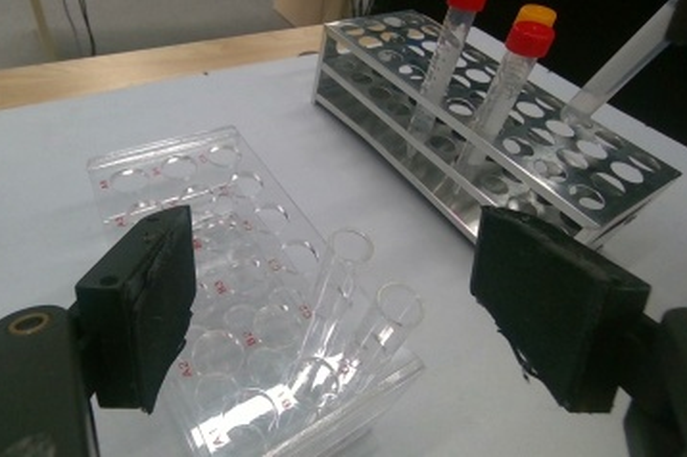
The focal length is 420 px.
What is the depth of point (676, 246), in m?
0.320
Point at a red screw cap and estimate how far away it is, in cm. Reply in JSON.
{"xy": [530, 39], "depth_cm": 21.0}
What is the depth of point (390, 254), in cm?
27.7
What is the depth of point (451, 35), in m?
0.256
